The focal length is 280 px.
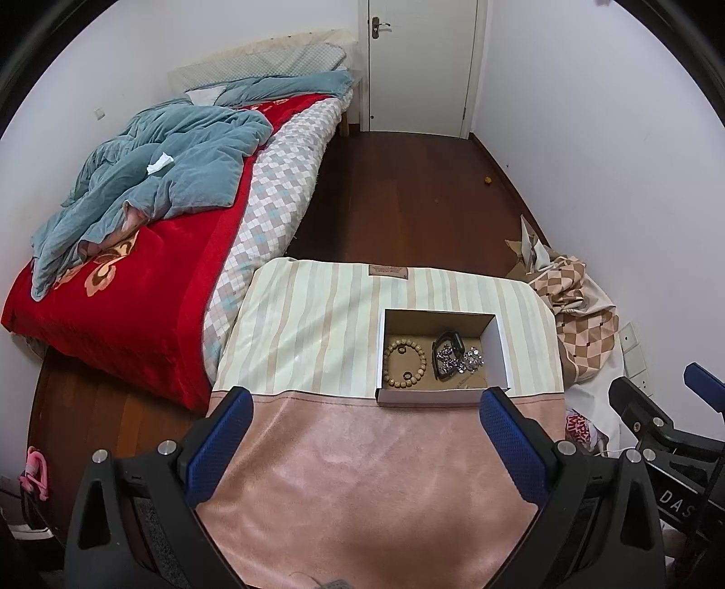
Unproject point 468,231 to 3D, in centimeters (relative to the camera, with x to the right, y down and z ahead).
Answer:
(52.7, -38.6, 131.2)

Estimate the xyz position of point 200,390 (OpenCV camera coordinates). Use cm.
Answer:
(-32.7, 16.5, 46.9)

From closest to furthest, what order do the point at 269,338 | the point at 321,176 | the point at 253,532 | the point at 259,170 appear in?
the point at 253,532, the point at 269,338, the point at 259,170, the point at 321,176

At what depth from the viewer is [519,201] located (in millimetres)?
1402

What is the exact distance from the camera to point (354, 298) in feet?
1.617

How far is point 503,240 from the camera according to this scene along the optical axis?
1.285m

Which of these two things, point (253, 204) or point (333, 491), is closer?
point (333, 491)

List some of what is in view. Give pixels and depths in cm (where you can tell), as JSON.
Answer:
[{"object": "bed", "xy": [136, 281], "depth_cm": 45.4}, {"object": "white door", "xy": [421, 64]}, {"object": "dark wooden floor", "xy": [408, 190], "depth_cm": 149.8}]

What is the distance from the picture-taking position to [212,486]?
68 millimetres

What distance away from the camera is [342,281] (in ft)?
1.719

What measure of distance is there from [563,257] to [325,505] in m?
1.128

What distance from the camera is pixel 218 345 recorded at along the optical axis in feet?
1.442

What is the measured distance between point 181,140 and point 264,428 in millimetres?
960

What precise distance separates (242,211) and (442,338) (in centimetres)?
53.8

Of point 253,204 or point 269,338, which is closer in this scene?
point 269,338

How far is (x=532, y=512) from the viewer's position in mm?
280

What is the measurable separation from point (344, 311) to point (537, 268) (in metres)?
0.803

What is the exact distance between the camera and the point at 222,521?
278mm
